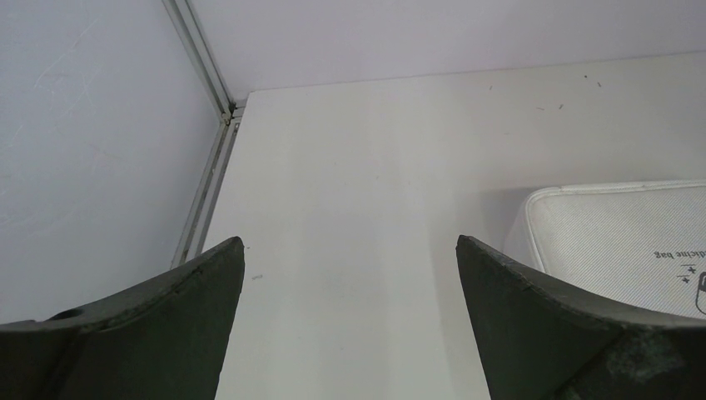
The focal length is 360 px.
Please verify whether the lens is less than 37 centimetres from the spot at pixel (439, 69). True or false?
False
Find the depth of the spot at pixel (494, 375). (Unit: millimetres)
110 millimetres
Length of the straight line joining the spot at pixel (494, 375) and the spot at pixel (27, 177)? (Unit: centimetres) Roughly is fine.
40 centimetres
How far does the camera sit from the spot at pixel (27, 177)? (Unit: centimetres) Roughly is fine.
32 centimetres
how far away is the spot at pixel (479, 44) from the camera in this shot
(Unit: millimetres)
633 millimetres
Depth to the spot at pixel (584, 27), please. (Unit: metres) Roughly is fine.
0.61 metres
